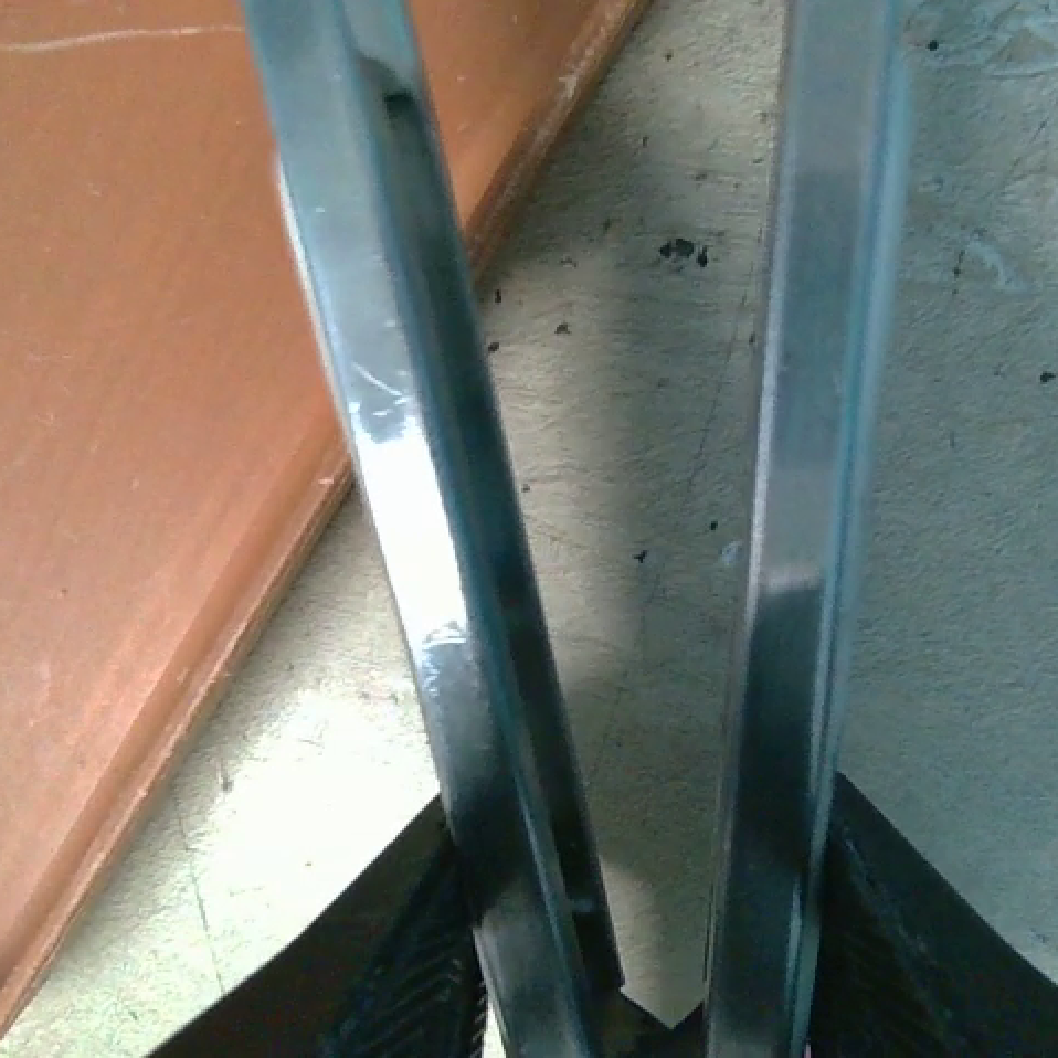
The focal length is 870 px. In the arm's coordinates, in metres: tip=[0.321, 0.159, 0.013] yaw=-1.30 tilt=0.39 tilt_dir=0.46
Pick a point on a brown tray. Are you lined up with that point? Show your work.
Brown tray: pixel (135, 460)
Spot straight below the gripper: (652, 790)
Offset right in the image ≈ -0.061 m
Offset up in the image ≈ 0.040 m
Image right, in the arm's axes = (cos(yaw), sin(yaw)) = (cos(-1.30), sin(-1.30)) = (0.267, -0.964)
Image up, in the arm's axes = (-sin(yaw), cos(yaw)) = (0.964, 0.267)
Move = offset right × image right + offset up × image up = -0.061 × (0.267, -0.964) + 0.040 × (0.964, 0.267) = (0.022, 0.069) m
Goal = tip + move = (0.321, 0.159) + (0.022, 0.069) = (0.343, 0.228) m
Length of the move = √(0.022² + 0.069²) = 0.072 m
Lined up (within 0.02 m)? 0.072 ≥ 0.02, so no
